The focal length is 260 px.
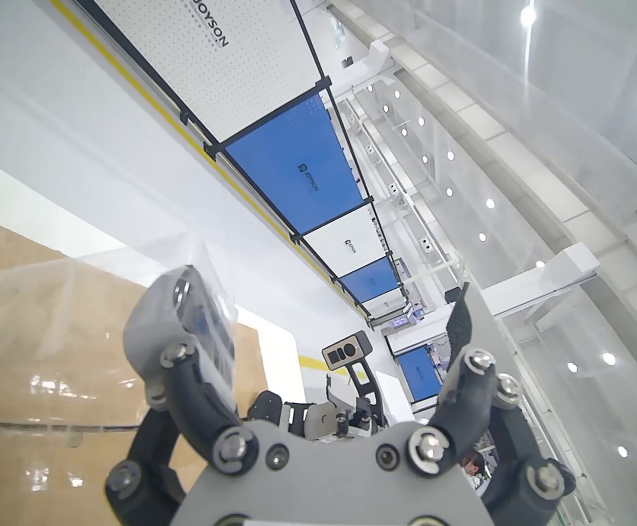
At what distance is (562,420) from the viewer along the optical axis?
439.0 centimetres

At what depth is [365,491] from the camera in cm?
5.1

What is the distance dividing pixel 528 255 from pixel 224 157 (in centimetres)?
534.0

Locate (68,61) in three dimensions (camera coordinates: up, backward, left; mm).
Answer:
(987, -1249, 1230)

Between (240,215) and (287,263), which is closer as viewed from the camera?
(240,215)

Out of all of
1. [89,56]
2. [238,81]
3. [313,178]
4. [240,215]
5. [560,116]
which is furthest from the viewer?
[560,116]

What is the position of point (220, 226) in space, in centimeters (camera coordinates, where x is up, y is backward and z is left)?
(26.7, -195.7, 71.3)

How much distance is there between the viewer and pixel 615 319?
3492mm

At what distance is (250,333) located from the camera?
14.68 inches

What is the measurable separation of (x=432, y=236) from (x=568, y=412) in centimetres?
449.0

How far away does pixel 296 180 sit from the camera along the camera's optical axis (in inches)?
105.82

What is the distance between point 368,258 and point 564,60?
12.089ft

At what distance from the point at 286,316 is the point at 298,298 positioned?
42.9 centimetres

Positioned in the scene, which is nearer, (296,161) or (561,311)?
(296,161)

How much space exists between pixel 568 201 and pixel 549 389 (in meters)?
3.739

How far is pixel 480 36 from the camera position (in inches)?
156.04

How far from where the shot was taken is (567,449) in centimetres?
427.2

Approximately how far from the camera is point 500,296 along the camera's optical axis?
4.319m

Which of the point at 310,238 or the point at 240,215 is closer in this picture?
the point at 240,215

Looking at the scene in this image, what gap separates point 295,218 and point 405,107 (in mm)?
4925

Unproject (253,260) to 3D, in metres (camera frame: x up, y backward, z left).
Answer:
(0.020, -2.219, 0.536)

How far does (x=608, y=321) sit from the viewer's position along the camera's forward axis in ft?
11.936

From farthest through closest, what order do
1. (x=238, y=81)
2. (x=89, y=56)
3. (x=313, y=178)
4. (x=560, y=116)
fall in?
(x=560, y=116)
(x=313, y=178)
(x=238, y=81)
(x=89, y=56)
